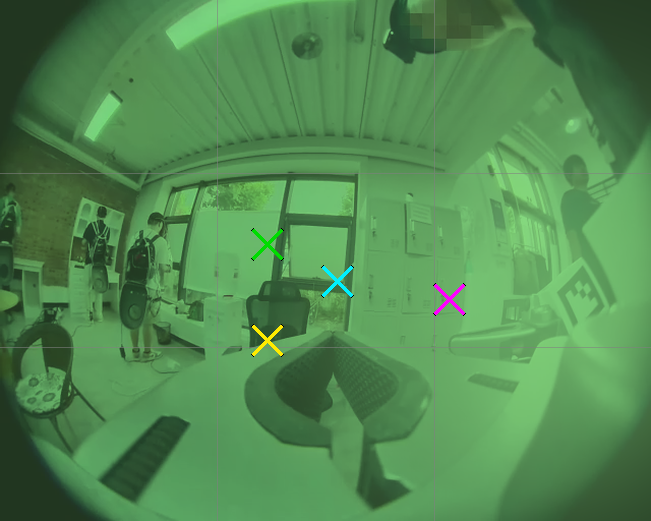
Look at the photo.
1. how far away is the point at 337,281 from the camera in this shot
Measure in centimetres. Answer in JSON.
{"answer_cm": 180.2}
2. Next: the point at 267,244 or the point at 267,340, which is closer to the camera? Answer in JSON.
{"answer": "point at 267,340"}
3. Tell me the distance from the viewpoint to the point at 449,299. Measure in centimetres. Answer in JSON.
{"answer_cm": 103.8}
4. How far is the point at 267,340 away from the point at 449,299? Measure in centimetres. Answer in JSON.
{"answer_cm": 146.1}
